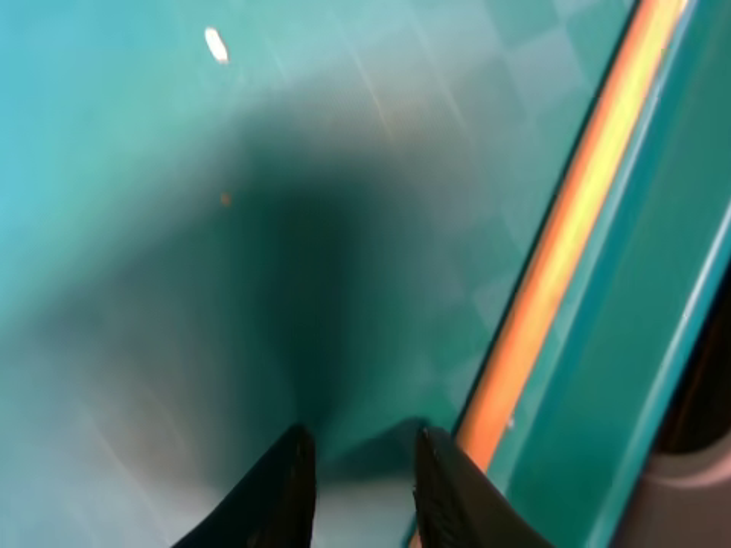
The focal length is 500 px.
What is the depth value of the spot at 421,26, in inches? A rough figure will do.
4 in
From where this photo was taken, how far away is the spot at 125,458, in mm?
95 mm
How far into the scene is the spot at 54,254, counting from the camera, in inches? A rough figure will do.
3 in
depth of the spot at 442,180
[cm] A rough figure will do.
9 cm
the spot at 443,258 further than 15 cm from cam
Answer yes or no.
No
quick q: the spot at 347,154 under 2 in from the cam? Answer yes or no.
No
